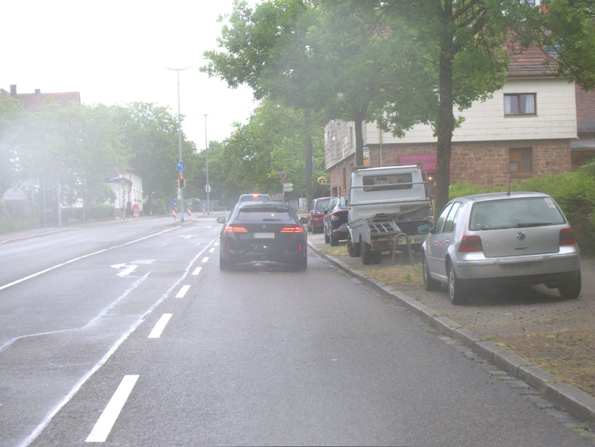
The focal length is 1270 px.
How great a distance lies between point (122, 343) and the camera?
13618 millimetres

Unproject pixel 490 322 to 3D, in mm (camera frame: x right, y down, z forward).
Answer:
(2233, 1133, 14746)

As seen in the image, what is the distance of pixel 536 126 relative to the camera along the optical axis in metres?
58.9

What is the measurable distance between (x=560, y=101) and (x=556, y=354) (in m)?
48.5

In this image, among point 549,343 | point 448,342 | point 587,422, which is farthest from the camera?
point 448,342

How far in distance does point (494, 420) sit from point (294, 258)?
1787cm

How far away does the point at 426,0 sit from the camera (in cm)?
2439

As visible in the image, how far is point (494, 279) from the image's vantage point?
16292mm

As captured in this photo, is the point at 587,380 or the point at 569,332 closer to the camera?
the point at 587,380

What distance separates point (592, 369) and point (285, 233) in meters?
16.1

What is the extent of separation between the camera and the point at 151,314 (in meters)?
17.1

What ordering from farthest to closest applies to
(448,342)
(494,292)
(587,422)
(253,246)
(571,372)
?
(253,246) > (494,292) > (448,342) > (571,372) > (587,422)

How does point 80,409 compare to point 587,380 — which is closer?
point 80,409

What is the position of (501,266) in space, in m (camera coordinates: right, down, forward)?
(2.59, 0.54, 16.21)

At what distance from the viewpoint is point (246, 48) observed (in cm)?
3524

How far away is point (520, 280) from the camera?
16230 mm

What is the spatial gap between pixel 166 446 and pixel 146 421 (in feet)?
2.42

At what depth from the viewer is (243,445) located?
8007mm

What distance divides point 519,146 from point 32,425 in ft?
171

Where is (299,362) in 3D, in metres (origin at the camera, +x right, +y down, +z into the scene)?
(0.02, 1.32, 12.23)

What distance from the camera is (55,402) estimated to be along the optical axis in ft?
31.4

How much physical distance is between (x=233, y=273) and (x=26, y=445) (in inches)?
735
